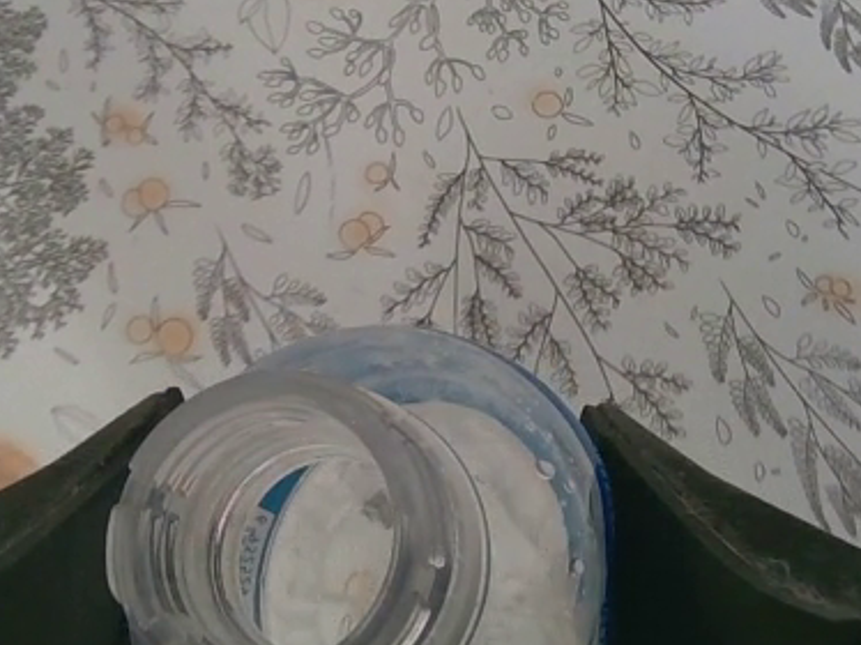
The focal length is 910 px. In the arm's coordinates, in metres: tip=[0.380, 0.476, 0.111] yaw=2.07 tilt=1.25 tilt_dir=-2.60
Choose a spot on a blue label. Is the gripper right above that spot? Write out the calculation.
Blue label: at (576, 503)
Spot straight below the gripper: (385, 421)
Error right in the picture ≈ 0.029 m
Error up in the picture ≈ -0.018 m
Picture right, in the arm's axes = (cos(yaw), sin(yaw)) = (cos(2.07), sin(2.07)) = (-0.479, 0.878)
Picture up, in the arm's axes = (-sin(yaw), cos(yaw)) = (-0.878, -0.479)
Move = error right × picture right + error up × picture up = 0.029 × (-0.479, 0.878) + (-0.018) × (-0.878, -0.479) = (0.002, 0.034) m
New position = tip + move = (0.380, 0.476) + (0.002, 0.034) = (0.382, 0.510) m
Distance to move = √(0.002² + 0.034²) = 0.034 m
Lined up (within 0.02 m)? 0.034 ≥ 0.02, so no
